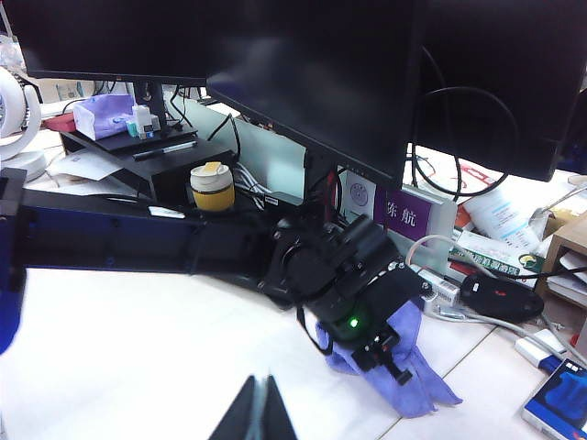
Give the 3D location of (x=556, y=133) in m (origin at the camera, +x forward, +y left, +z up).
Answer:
(0.576, -0.354, 0.117)

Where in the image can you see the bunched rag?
(417, 368)

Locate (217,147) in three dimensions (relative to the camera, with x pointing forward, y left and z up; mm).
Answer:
(957, 186, 164)

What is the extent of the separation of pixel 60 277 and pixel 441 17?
2.482 ft

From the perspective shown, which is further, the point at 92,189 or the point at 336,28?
the point at 92,189

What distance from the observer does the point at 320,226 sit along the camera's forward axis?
2.445 ft

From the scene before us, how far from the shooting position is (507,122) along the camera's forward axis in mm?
613

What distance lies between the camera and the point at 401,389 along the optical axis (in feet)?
1.593

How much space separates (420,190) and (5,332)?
54.9cm

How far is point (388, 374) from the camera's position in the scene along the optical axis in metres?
0.487

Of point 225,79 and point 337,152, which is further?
point 225,79

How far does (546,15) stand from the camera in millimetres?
520

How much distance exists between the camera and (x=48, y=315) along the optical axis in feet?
2.152

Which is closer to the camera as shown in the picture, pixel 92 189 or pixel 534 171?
pixel 534 171

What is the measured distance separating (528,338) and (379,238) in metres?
0.313

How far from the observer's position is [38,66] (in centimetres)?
94.2

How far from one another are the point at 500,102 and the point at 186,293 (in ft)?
1.863

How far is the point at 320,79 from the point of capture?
49.5 centimetres
